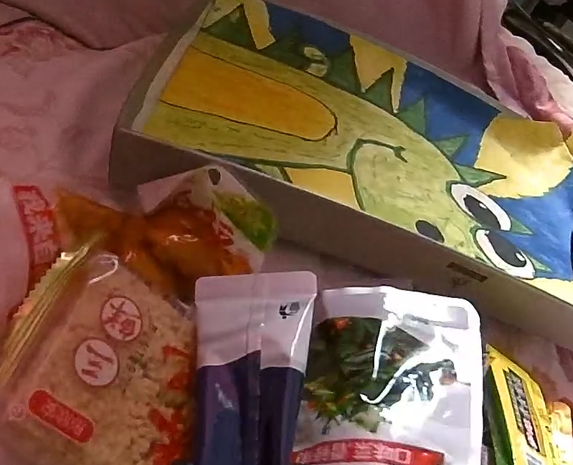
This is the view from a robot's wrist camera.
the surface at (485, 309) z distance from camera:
11 inches.
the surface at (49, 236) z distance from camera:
6 inches.
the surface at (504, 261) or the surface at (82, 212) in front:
The surface at (82, 212).
